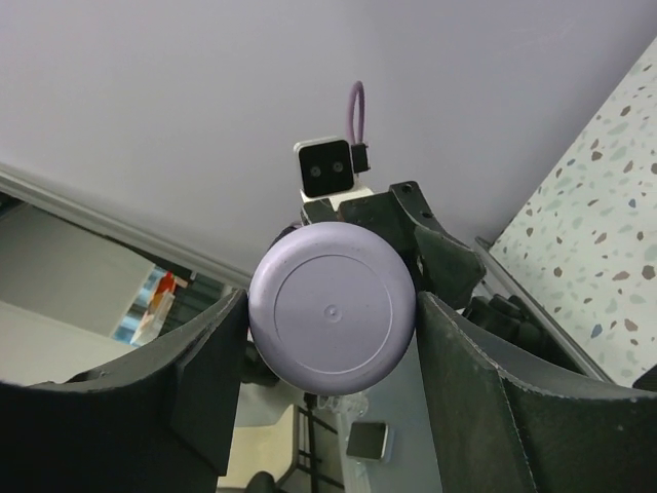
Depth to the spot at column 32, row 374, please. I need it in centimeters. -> 230.6 cm or so.
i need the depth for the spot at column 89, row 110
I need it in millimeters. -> 663 mm, roughly.
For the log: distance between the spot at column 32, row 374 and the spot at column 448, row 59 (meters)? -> Best guess: 2.738 m.
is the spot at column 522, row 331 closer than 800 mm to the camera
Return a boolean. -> true
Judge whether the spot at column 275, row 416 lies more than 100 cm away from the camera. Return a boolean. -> true
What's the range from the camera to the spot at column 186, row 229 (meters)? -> Around 0.776 m.
